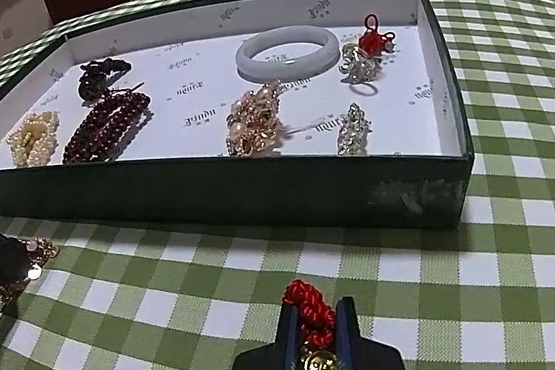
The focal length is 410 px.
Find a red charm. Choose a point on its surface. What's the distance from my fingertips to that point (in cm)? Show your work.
Where the fingertips would meet: at (317, 327), depth ~ 12.9 cm
Red charm: at (314, 312), depth ~ 11.8 cm
Forward = object depth - fingertip depth = 11.8 - 12.9 = -1.1 cm
Right of the fingertips ~ -0.1 cm
Down from the fingertips ~ -0.8 cm
Total distance = sqrt(forward**2 + right**2 + down**2) = sqrt((-1.1)**2 + (-0.1)**2 + (-0.8)**2) = 1.4 cm
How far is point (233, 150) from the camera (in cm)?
19.3
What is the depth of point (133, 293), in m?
0.147
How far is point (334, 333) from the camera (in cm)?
11.6
